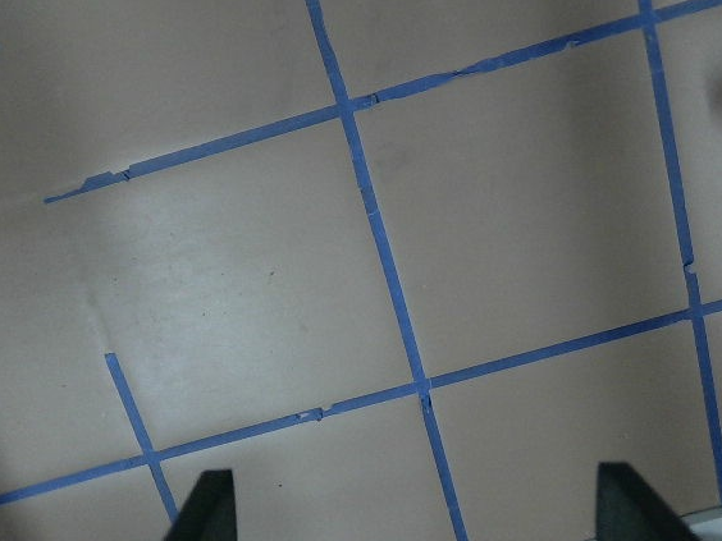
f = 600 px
- how far away is the point at (595,271) from the camera in this shot
Use cm. Round it. Don't use digits.
- Forty-nine centimetres.
- Guess how far the point at (366,531) is from the lens. Use cm. Round it. Don't use digits.
- Fifty-five centimetres.
- Camera-to-point at (630,238) range? Use cm. Round it. Don't use digits.
- Forty-eight centimetres.
- distance from camera to the point at (647,494)? Use cm. Round it. Don't use digits.
- Thirteen centimetres.
- So is the point at (31,338) further from the camera than 80 centimetres, would you say?
- No.
- how far away is the point at (694,73) from the camera in this shot
Use cm. Round it. Don't use digits.
- Forty-five centimetres.
- how far apart the point at (694,73) and the point at (366,531)
Use cm. Round it. Don't use digits.
- Forty-seven centimetres.
- How far does the point at (377,197) lie from the point of view of this shot? Use cm. Round it. Don't use digits.
- Forty-eight centimetres.
